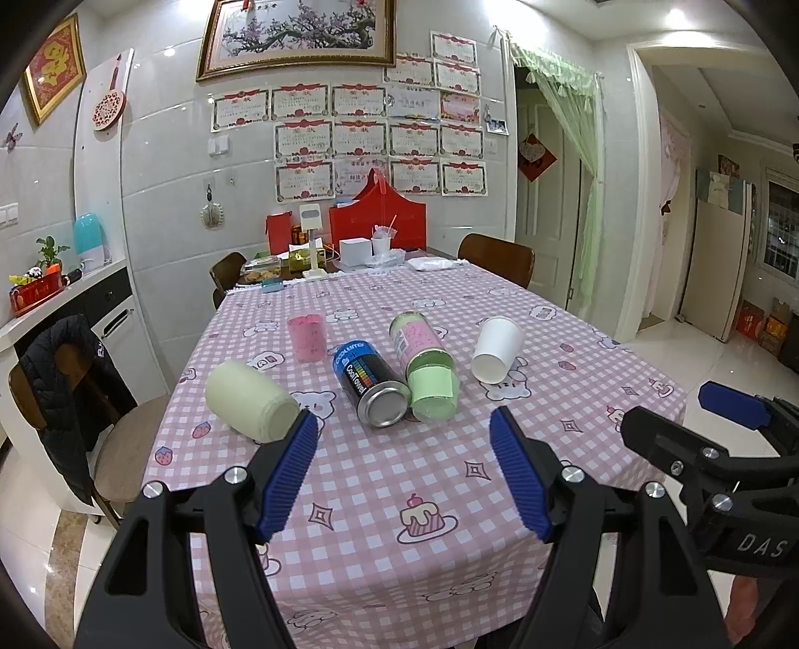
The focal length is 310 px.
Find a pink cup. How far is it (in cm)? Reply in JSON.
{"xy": [306, 330], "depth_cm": 45.6}
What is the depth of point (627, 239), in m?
1.767
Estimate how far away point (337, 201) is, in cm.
134.5
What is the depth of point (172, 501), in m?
0.061
